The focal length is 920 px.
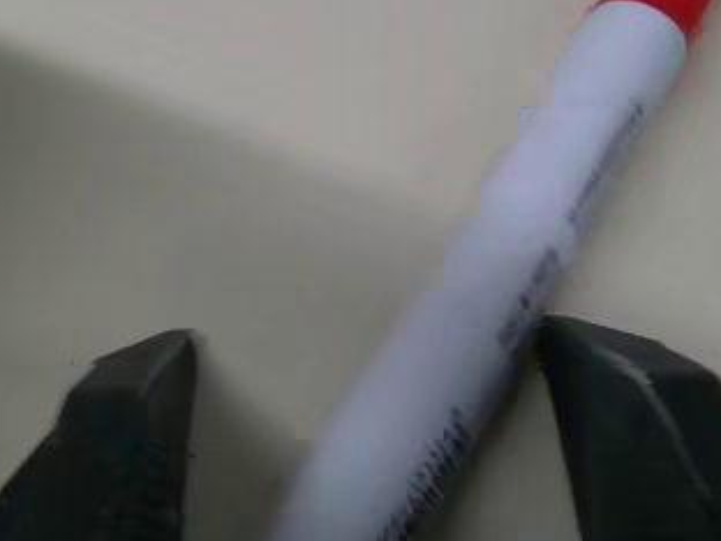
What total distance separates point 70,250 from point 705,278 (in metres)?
0.077

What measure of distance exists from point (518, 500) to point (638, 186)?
0.042m

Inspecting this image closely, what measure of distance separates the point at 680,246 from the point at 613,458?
0.129ft

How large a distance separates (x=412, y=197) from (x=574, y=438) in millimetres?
37

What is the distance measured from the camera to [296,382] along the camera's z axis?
10.4cm

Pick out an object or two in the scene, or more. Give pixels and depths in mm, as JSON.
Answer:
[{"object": "red marker", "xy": [504, 327], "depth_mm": 97}]

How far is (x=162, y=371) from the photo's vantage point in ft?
0.298

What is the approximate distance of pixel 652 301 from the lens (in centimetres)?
11.0

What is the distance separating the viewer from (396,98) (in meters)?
0.119

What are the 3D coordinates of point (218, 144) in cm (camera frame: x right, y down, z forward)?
(-1.8, -1.6, 11.7)

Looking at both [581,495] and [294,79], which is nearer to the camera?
[581,495]

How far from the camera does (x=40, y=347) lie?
4.09 inches

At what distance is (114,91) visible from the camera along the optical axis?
11.8 cm

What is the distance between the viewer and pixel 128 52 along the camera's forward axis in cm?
12.1

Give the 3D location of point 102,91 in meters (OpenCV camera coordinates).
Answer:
(-0.034, -0.024, 0.118)

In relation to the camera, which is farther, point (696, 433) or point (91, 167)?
point (91, 167)

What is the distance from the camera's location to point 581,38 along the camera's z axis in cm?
11.3
